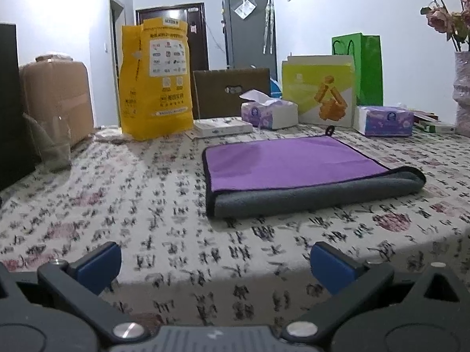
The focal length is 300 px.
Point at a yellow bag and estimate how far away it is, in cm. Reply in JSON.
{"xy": [157, 78], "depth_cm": 69.0}
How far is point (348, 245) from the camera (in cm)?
25.1
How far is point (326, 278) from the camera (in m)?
0.119
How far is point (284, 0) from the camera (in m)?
2.525
